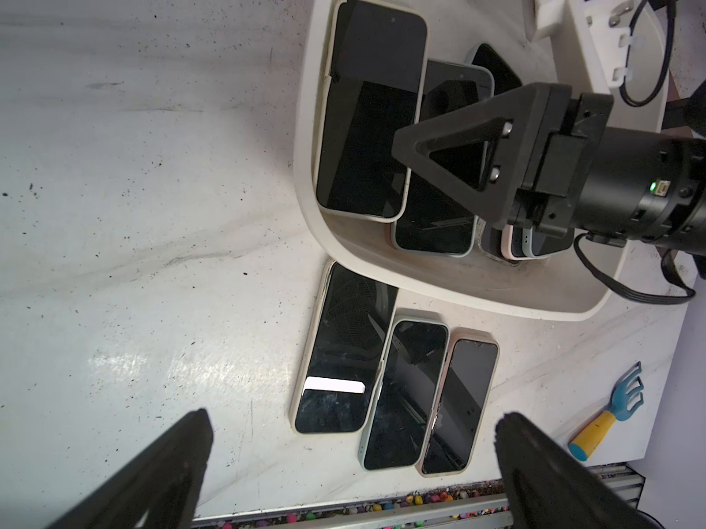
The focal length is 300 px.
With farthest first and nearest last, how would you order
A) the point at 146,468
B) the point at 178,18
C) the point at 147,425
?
1. the point at 147,425
2. the point at 178,18
3. the point at 146,468

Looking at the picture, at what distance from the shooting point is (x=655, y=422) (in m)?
0.60

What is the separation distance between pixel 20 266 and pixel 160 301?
2.91 inches

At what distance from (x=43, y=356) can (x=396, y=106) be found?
0.29m

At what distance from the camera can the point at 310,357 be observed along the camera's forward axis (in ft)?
0.83

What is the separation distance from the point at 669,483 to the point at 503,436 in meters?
0.82

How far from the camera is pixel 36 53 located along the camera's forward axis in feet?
0.55

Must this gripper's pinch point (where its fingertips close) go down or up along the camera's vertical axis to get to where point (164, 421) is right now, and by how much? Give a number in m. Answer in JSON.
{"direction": "down", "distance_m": 0.060}

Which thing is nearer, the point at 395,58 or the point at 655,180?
the point at 655,180

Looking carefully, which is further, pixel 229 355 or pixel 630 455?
pixel 630 455

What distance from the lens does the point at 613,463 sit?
0.57 m

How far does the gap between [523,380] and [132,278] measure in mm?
446

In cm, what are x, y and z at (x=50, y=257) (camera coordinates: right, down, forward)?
(-18.5, -0.4, 18.5)

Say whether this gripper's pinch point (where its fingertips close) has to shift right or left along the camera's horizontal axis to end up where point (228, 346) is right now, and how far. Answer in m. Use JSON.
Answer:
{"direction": "left", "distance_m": 0.098}

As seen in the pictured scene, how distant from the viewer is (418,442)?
31.9 centimetres

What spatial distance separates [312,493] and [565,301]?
31.1cm

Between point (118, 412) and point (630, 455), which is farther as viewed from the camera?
point (630, 455)

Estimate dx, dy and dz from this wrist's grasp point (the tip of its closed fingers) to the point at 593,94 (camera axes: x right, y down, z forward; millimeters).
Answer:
(106, -121, 35)

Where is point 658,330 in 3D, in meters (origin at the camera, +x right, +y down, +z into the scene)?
(0.567, 0.115, 0.542)

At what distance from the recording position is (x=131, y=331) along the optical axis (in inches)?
8.16

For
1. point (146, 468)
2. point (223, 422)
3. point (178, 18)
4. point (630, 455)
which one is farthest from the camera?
point (630, 455)

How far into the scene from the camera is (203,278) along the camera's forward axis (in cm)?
22.0

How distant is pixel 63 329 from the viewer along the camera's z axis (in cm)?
19.3

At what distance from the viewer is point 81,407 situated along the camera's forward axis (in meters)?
0.20

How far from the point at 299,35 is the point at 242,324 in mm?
210

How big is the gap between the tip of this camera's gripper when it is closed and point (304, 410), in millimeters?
181

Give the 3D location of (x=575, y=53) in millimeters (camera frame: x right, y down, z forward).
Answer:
(126, -112, 165)
